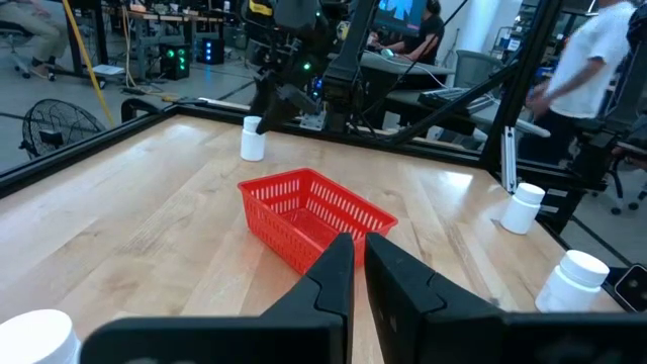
Q1. To reach the red basket at <301, 208>, does the cap at <584, 268> need to go left or right, judging by the image?
A1. Left.

Q2. Using the cap at <584, 268> as the anchor, which vertical direction in the image is the red basket at <301, 208>? Answer up or down.
A2. Up.

Q3. With the camera as the reference point, is the red basket at <301, 208> closer or farther than the cap at <584, 268>?
A3. Farther.

